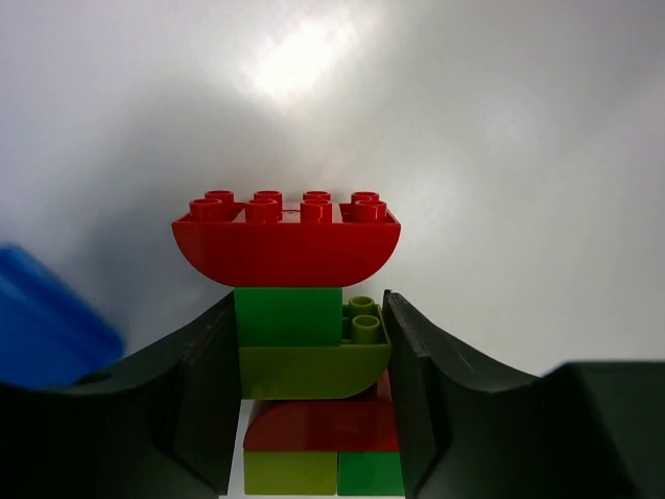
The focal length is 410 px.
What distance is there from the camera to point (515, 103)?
6.47 inches

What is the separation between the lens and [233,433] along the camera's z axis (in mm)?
122

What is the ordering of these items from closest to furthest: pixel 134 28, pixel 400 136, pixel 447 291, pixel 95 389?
pixel 95 389 → pixel 134 28 → pixel 400 136 → pixel 447 291

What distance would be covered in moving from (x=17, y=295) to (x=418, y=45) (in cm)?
16.4

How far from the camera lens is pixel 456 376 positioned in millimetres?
71

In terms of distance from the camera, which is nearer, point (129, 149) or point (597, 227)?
point (129, 149)

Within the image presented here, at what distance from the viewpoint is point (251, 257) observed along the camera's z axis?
0.114 metres

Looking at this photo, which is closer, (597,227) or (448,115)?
(448,115)

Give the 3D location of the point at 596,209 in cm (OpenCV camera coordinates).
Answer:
(12.2, -1.9, 18.7)

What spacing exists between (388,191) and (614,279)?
129 millimetres

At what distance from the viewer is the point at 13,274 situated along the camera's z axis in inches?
5.28

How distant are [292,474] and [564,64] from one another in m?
0.189

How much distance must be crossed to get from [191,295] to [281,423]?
5.8 centimetres

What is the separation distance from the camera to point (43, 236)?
139 mm

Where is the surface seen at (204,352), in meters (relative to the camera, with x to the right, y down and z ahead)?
(-0.030, 0.024, 0.096)

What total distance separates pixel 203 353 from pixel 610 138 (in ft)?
0.621

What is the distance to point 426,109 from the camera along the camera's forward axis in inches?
6.17

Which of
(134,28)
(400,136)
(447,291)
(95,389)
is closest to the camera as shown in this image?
(95,389)

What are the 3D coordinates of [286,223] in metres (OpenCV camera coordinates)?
(-0.012, -0.007, 0.111)

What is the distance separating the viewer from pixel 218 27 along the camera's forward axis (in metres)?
0.134

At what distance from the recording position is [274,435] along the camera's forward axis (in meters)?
0.135

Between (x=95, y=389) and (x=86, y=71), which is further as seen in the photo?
(x=86, y=71)

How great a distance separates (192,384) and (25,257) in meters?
0.092
